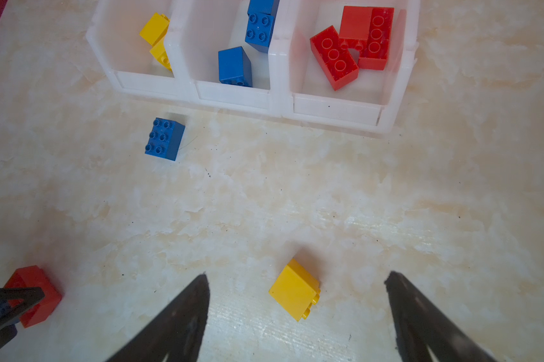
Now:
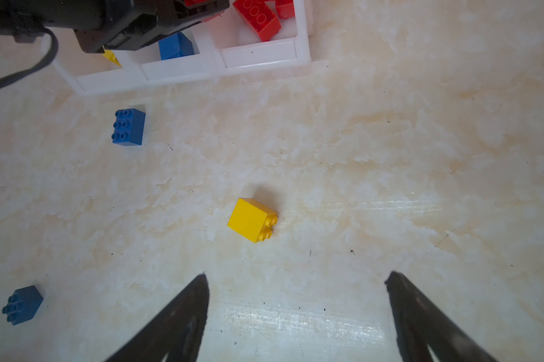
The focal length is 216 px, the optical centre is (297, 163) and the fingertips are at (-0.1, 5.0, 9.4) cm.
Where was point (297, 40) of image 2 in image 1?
[385, 110]
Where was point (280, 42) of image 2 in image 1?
[364, 105]
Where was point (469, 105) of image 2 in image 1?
out of view
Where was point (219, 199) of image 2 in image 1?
[255, 248]
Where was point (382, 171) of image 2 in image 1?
[443, 269]
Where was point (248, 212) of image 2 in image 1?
[297, 287]
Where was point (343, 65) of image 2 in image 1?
[418, 139]
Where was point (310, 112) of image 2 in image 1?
[374, 181]
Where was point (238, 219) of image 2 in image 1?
[284, 290]
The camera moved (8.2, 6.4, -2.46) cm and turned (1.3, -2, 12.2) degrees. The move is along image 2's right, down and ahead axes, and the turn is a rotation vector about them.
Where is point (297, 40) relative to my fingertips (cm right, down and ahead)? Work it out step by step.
Same point in image 1: (385, 110)
Lens distortion: small
Corrected for the turn = (385, 110) rotated by (-1.3, 2, -12.2) degrees = (380, 96)
Shift in x = 380 - 297 = 83 px
Pixels from centre = 380 - 297 = 83 px
Depth = (focal length × move right - pixels from centre × move ahead) / shift = (216 × 8.2 - 83 × (-2.46)) / 83 = (1771.2 - (-204.18)) / 83 = 1975.38 / 83 = 23.8 cm
Right of the camera ≈ -0.1 cm
Down from the camera ≈ -12.8 cm
Offset = (right, down, depth) - fingertips = (-0.1, -12.8, 23.8) - (-0.1, 5.0, 9.4) = (0.0, -17.8, 14.4) cm
Between the fingers? no
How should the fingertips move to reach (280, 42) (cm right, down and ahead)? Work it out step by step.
Same point in image 1: (364, 105)
Lens distortion: small
Corrected for the turn = (364, 105) rotated by (-1.3, 2, -12.2) degrees = (358, 96)
Shift in x = 358 - 280 = 78 px
Pixels from centre = 358 - 297 = 61 px
Depth = (focal length × move right - pixels from centre × move ahead) / shift = (216 × 8.2 - 61 × (-2.46)) / 78 = (1771.2 - (-150.06)) / 78 = 1921.26 / 78 = 24.6 cm
Right of the camera ≈ -2.0 cm
Down from the camera ≈ -12.9 cm
Offset = (right, down, depth) - fingertips = (-2.0, -12.9, 24.6) - (-0.1, 5.0, 9.4) = (-1.9, -17.9, 15.2) cm
Between the fingers? no
